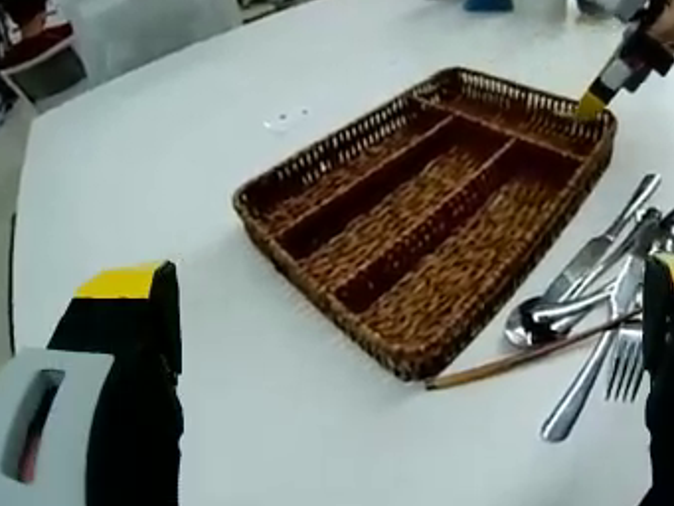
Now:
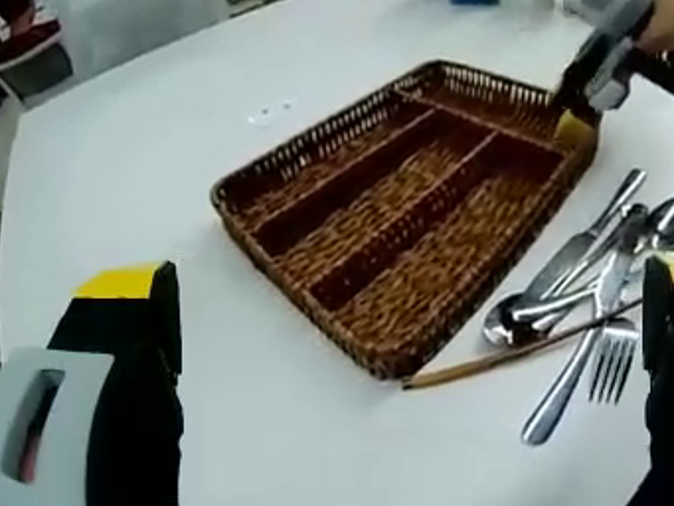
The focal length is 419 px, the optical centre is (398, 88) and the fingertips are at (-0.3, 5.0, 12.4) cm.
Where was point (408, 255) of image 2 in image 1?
[430, 259]
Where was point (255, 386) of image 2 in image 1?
[279, 387]
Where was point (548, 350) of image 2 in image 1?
[567, 351]
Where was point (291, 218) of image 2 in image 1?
[314, 223]
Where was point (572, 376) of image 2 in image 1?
[589, 375]
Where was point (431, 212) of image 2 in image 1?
[452, 217]
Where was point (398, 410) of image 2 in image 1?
[420, 410]
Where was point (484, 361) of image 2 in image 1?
[505, 362]
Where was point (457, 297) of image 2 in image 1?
[479, 299]
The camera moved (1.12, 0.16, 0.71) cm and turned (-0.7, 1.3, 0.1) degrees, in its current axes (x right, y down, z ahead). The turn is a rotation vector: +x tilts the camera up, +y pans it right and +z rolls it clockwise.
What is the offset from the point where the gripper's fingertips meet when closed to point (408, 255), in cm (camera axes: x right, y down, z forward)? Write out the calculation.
In image 1: (430, 259)
Lens distortion: too large to triangulate
Estimated depth ≈ 34.0 cm
Right of the camera ≈ 0.9 cm
Down from the camera ≈ 14.4 cm
Offset = (right, down, depth) - fingertips = (0.9, 14.4, 34.0) - (-0.3, 5.0, 12.4) = (1.2, 9.4, 21.6) cm
Is that point where the fingertips would close? no
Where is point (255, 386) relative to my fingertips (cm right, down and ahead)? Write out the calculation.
In image 1: (279, 387)
Lens distortion: too large to triangulate
Estimated depth ≈ 23.6 cm
Right of the camera ≈ -10.4 cm
Down from the camera ≈ 21.8 cm
Offset = (right, down, depth) - fingertips = (-10.4, 21.8, 23.6) - (-0.3, 5.0, 12.4) = (-10.1, 16.8, 11.2) cm
Is that point where the fingertips would close? no
